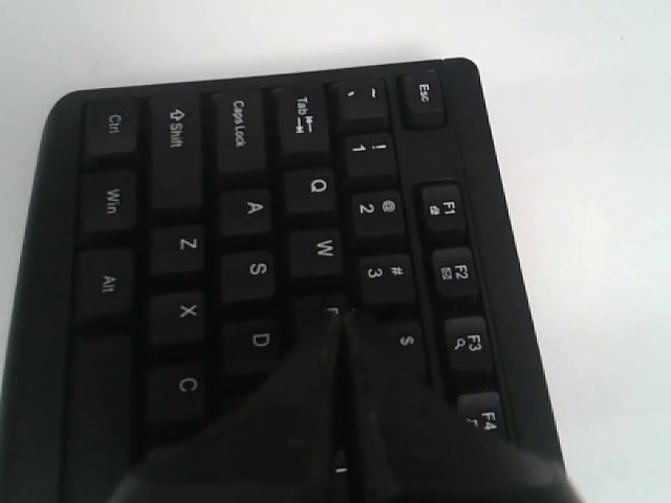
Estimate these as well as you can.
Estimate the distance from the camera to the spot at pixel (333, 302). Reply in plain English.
It's about 0.139m away.

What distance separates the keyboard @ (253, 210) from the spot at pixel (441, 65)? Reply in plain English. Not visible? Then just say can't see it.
It comes to 0.076m.

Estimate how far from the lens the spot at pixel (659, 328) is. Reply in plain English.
0.159m.

